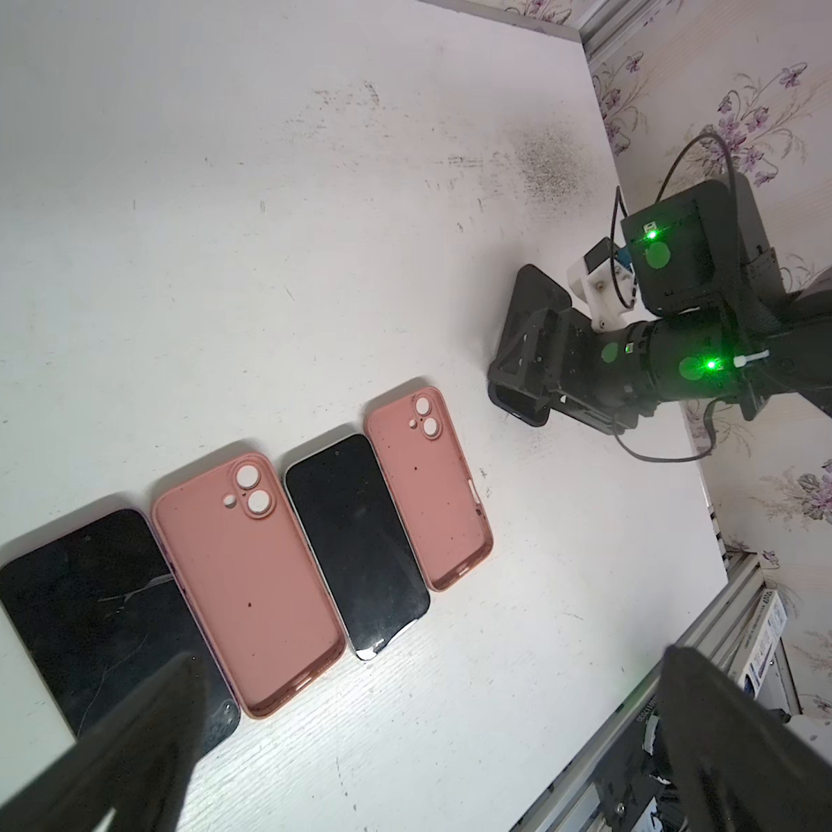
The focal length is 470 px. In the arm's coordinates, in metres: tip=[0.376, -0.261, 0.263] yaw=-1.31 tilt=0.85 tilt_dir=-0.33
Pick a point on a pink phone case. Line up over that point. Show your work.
Pink phone case: at (421, 457)
Where the gripper would land: (229, 566)
Error right in the image: about 0.144 m
Error up in the image: about 0.074 m
Image right, in the arm's axes = (cos(yaw), sin(yaw)) = (cos(-1.31), sin(-1.31)) = (0.258, -0.966)
Image up, in the arm's axes = (-sin(yaw), cos(yaw)) = (0.966, 0.258)
Move = error right * image right + error up * image up = 0.144 * (0.258, -0.966) + 0.074 * (0.966, 0.258) = (0.109, -0.120) m
Target = tip + move = (0.376, -0.261) + (0.109, -0.120) = (0.485, -0.381) m
Length of the move = sqrt(0.109^2 + (-0.120)^2) = 0.162 m
Already lined up (within 0.02 m)? 0.162 >= 0.02, so no
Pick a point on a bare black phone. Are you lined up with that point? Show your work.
Bare black phone: at (343, 504)
Where the gripper would land: (229, 566)
Error right in the image: about 0.074 m
Error up in the image: about 0.037 m
Image right, in the arm's axes = (cos(yaw), sin(yaw)) = (cos(-1.31), sin(-1.31)) = (0.258, -0.966)
Image up, in the arm's axes = (-sin(yaw), cos(yaw)) = (0.966, 0.258)
Move = error right * image right + error up * image up = 0.074 * (0.258, -0.966) + 0.037 * (0.966, 0.258) = (0.055, -0.062) m
Target = tip + move = (0.376, -0.261) + (0.055, -0.062) = (0.431, -0.323) m
Length of the move = sqrt(0.055^2 + (-0.062)^2) = 0.083 m
Lined up (within 0.02 m)? 0.083 >= 0.02, so no
